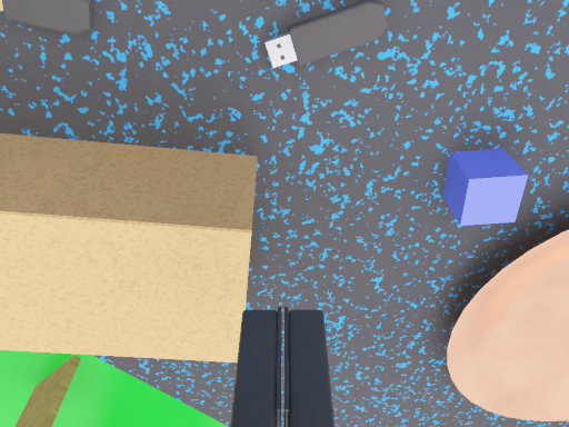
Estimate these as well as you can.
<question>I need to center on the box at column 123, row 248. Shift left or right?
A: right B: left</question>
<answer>B</answer>
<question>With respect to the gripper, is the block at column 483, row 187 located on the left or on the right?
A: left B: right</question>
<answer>B</answer>
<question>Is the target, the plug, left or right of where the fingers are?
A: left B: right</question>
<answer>A</answer>
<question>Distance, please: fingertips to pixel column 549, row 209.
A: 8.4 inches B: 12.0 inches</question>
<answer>A</answer>
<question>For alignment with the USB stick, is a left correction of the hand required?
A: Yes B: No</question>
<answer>B</answer>
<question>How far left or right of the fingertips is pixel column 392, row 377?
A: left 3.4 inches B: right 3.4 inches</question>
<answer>B</answer>
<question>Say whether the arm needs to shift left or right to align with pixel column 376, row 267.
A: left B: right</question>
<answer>B</answer>
